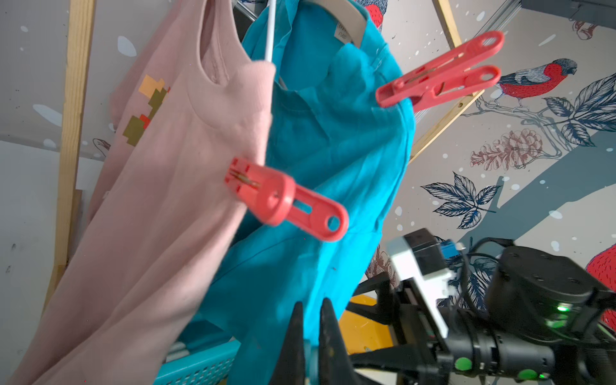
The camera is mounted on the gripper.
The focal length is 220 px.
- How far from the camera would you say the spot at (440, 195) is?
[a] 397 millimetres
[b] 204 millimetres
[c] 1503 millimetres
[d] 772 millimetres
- d
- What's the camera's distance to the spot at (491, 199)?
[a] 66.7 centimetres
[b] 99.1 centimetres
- a
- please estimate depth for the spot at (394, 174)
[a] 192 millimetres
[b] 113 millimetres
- b
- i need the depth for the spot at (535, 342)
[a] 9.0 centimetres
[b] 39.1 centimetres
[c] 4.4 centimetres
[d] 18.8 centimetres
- d
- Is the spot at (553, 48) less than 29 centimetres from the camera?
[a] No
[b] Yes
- a
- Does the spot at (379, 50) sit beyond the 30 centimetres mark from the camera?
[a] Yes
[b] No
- b
